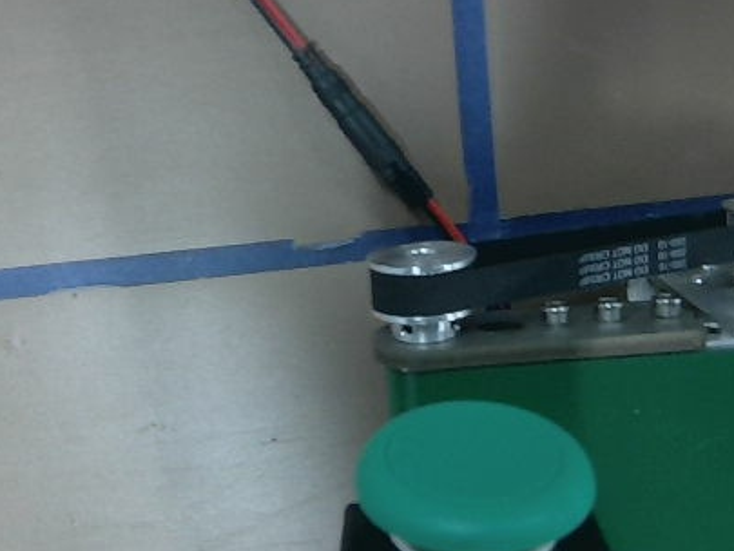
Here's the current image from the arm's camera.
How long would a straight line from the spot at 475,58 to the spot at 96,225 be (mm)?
131 mm

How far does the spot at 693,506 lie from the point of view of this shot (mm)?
219 mm

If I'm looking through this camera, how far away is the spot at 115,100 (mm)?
261 mm

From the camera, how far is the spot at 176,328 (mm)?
281 mm

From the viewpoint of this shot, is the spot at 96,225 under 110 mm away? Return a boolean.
false

